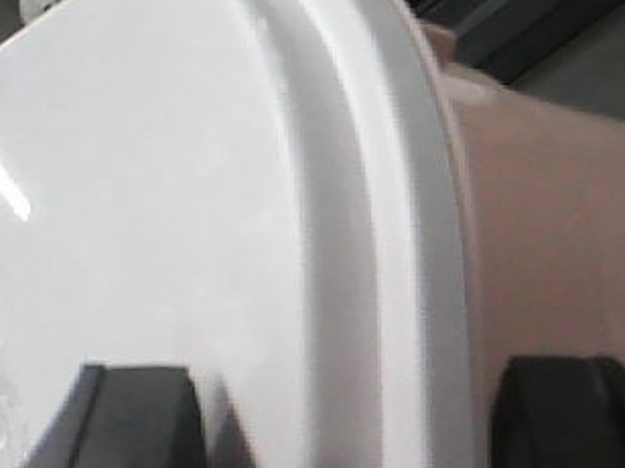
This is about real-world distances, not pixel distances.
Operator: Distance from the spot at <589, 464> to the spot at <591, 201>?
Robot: Approx. 0.053 metres.
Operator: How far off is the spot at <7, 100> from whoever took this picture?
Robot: Approx. 0.171 metres.
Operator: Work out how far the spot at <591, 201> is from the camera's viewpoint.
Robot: Approx. 0.138 metres.
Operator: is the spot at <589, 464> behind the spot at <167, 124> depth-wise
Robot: No.
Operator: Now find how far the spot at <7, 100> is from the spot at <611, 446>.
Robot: Approx. 0.117 metres.
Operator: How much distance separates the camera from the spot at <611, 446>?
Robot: Approx. 0.096 metres.
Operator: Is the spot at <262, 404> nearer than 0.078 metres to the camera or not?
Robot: No.
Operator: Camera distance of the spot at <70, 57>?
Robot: Approx. 0.155 metres.
